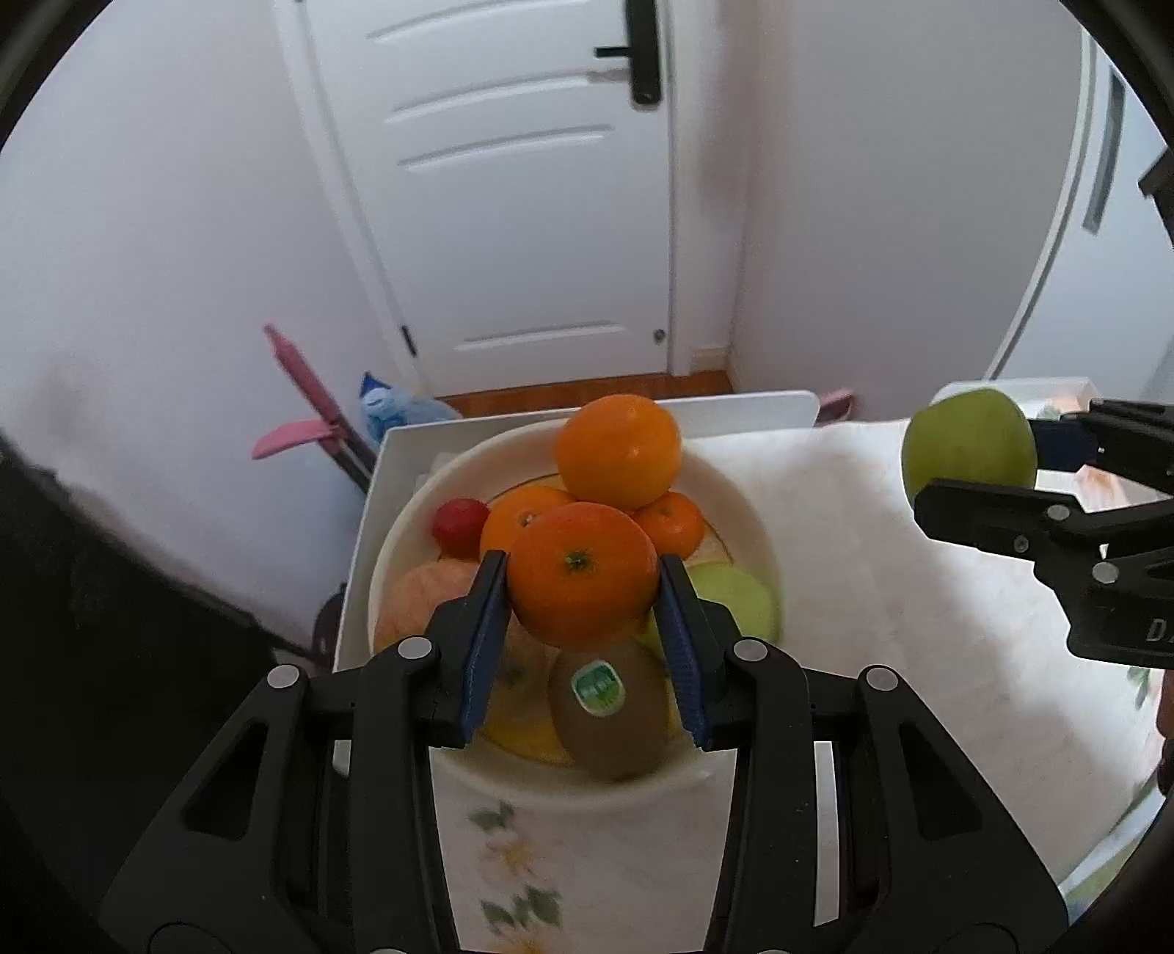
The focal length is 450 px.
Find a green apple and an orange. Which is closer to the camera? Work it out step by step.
Green apple: pixel (952, 432), depth: about 10.2 cm
Orange: pixel (617, 455), depth: about 19.4 cm
Compare the depths: 10.2 < 19.4
Closer: green apple
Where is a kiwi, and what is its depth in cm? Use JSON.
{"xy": [609, 700], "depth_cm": 14.8}
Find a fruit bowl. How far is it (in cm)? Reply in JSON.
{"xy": [511, 459], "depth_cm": 24.8}
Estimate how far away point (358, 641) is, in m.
0.179
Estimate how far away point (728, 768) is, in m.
0.158
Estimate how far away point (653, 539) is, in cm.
20.4
